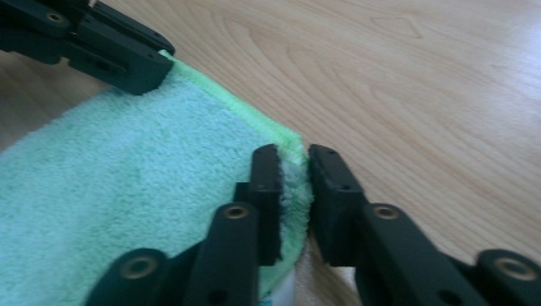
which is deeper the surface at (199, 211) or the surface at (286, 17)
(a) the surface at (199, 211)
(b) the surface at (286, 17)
(b) the surface at (286, 17)
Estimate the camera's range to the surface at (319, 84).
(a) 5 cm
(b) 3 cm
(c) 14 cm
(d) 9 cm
(c) 14 cm
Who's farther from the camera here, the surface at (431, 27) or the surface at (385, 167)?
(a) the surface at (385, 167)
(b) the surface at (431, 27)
(b) the surface at (431, 27)
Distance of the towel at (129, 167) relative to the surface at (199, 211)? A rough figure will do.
3 cm
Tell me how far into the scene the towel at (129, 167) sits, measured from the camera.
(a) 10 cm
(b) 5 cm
(a) 10 cm
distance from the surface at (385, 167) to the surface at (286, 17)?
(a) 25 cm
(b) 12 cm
(b) 12 cm
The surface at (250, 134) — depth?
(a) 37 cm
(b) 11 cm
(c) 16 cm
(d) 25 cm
(b) 11 cm
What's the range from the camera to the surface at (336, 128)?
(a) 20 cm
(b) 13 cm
(b) 13 cm
